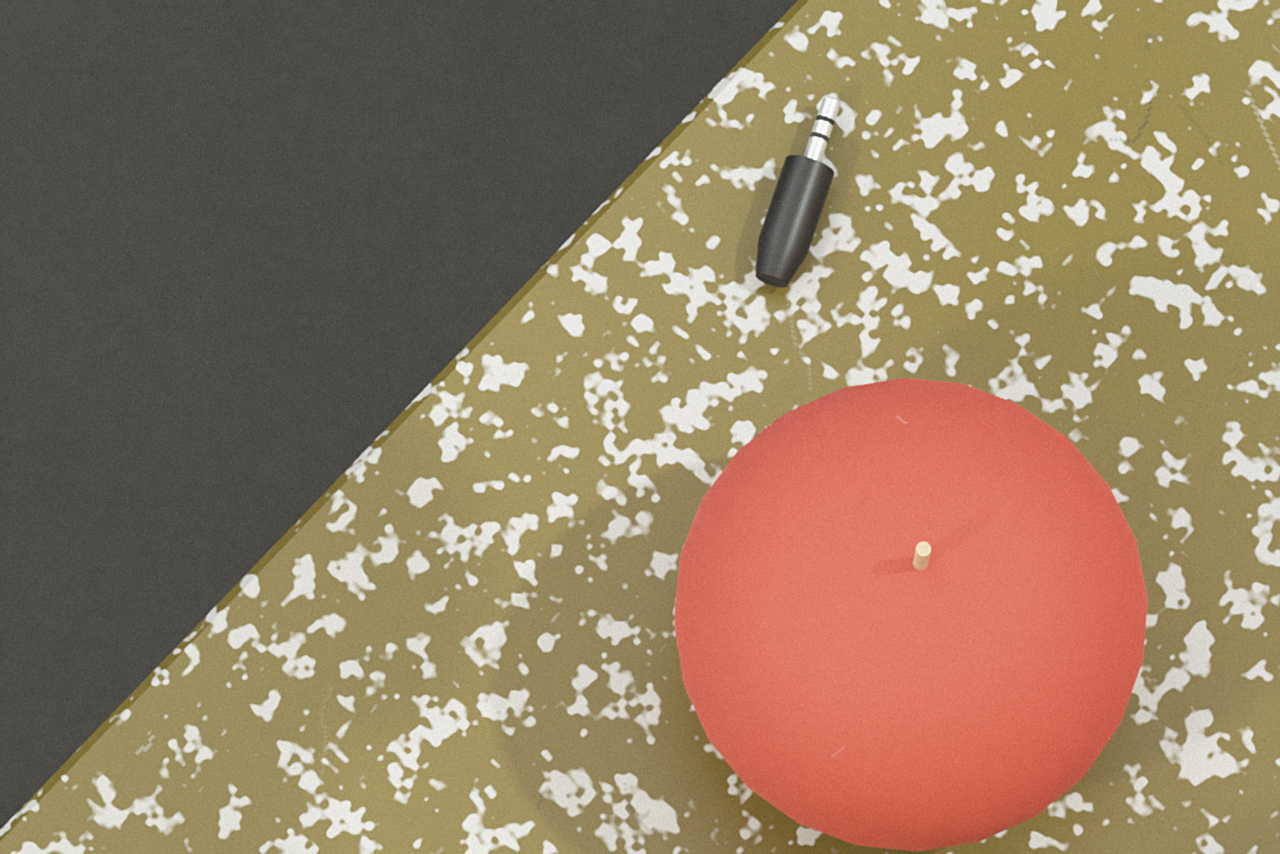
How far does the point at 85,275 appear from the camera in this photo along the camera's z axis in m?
1.87

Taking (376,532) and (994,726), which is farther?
(376,532)

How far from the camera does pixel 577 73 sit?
189.0 cm

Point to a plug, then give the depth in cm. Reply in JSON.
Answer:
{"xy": [796, 205], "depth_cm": 91.2}

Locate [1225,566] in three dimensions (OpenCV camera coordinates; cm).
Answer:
(10.8, 2.6, 90.3)

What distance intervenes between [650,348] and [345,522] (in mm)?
66

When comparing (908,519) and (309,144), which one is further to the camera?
(309,144)

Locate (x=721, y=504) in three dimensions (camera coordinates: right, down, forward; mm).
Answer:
(14, 13, 848)

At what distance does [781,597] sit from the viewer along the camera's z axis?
0.83 metres

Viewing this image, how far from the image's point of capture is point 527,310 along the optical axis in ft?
3.01

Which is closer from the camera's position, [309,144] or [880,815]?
[880,815]

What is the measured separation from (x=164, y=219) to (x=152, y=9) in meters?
0.09

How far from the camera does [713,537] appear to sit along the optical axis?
0.84m

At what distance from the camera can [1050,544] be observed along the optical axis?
2.727 feet

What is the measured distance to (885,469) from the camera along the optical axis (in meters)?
0.83

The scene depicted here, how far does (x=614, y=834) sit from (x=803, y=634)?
0.268 ft

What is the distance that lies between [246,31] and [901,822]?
1.10 metres

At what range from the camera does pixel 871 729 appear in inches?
32.54
